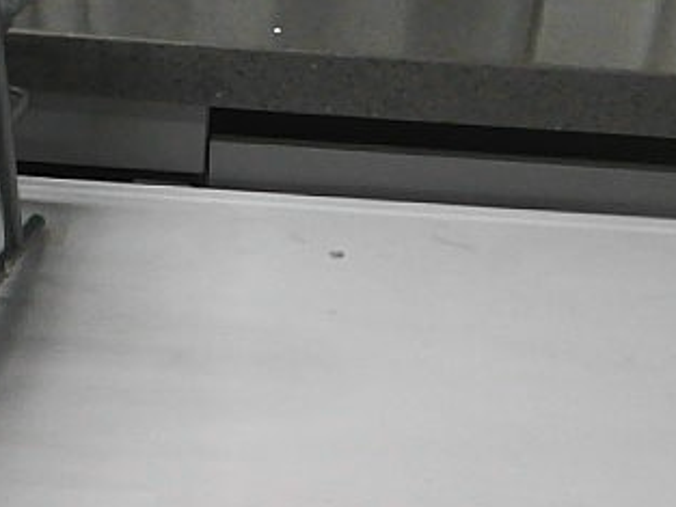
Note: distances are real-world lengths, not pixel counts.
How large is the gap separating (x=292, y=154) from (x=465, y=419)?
0.880ft

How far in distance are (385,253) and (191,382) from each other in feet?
0.609

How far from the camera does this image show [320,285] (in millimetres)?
580

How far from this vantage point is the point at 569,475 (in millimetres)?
446

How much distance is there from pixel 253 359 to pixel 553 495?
15.1cm

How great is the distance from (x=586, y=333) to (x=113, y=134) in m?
0.314

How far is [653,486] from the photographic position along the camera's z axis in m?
0.446

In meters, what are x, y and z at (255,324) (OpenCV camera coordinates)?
(-0.041, 0.036, 0.533)

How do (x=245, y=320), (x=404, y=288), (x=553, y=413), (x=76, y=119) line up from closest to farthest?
(x=553, y=413)
(x=245, y=320)
(x=404, y=288)
(x=76, y=119)

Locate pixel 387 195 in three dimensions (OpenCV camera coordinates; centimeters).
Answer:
(3.2, -3.8, 70.4)

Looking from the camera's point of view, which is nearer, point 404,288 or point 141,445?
point 141,445

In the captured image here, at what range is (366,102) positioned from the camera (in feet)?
2.185

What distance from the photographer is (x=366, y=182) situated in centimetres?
70.0

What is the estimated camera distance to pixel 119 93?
0.657 meters

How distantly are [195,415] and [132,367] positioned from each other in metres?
0.047

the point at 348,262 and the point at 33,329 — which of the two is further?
the point at 348,262

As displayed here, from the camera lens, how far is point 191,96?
66.0 cm

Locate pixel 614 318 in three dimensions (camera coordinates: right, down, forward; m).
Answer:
(0.144, 0.035, 0.583)

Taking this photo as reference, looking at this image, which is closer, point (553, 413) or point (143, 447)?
point (143, 447)

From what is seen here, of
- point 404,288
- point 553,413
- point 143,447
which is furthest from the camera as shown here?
point 404,288

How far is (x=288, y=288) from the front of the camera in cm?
57.4

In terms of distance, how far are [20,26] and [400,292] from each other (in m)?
0.287

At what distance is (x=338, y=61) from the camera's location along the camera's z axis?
2.146 ft
